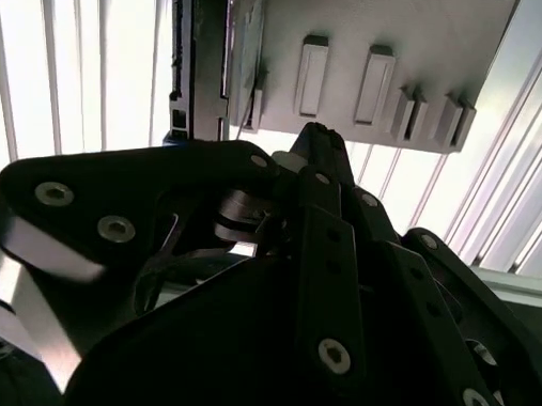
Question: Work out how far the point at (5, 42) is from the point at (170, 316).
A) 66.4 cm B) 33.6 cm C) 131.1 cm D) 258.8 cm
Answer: B) 33.6 cm

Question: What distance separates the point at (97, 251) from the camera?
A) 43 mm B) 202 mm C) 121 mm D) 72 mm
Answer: D) 72 mm

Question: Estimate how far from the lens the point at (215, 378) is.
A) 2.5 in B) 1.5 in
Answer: A) 2.5 in

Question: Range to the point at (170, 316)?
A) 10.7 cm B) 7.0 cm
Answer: B) 7.0 cm

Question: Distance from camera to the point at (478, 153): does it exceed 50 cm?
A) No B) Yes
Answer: A) No

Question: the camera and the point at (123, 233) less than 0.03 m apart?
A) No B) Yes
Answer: A) No

